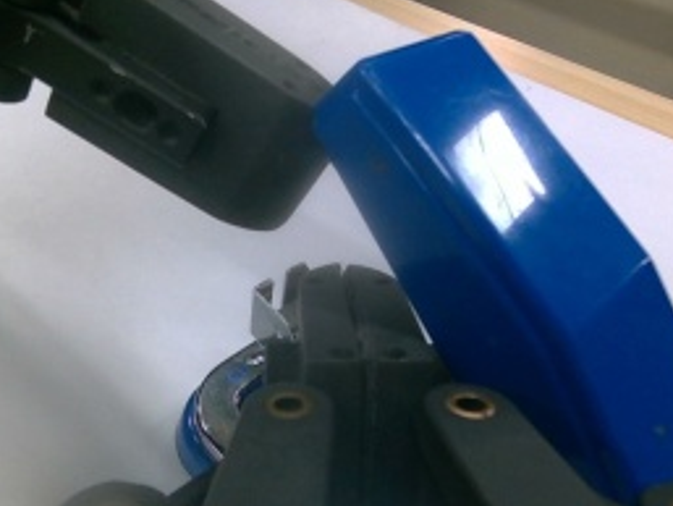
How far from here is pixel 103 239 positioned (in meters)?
0.180

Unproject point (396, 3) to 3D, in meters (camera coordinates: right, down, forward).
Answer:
(0.042, -0.179, 0.421)

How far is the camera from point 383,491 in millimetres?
73

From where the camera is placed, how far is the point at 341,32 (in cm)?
32.9

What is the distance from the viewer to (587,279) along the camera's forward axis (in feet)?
0.224

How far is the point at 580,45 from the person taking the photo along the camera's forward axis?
125.2cm

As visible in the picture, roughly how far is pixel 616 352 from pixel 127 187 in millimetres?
175

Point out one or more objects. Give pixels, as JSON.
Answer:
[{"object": "thin metal strip", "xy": [265, 310]}]

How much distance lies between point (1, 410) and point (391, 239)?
4.27 inches

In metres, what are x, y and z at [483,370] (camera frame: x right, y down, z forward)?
(0.018, 0.015, 0.072)

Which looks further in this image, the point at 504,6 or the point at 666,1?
the point at 504,6

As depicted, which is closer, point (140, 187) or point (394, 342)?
point (394, 342)

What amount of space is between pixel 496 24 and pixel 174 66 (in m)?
1.390

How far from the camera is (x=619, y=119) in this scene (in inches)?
11.09

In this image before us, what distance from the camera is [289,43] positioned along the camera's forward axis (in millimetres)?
312

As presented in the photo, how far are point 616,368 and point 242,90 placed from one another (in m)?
0.058

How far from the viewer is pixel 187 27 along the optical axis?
75 millimetres

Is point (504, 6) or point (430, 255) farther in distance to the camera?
point (504, 6)
